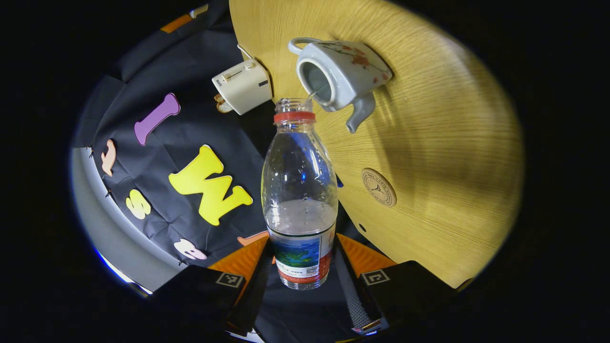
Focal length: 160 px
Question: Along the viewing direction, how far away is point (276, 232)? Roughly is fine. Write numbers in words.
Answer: Four inches.

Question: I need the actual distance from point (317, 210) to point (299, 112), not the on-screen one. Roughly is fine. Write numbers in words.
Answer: Three inches.

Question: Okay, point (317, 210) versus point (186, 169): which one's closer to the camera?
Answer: Point (317, 210).

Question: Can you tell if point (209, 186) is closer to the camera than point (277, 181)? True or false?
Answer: False.

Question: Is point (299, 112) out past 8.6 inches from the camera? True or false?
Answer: False.

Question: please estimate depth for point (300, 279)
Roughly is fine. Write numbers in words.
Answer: Four inches.

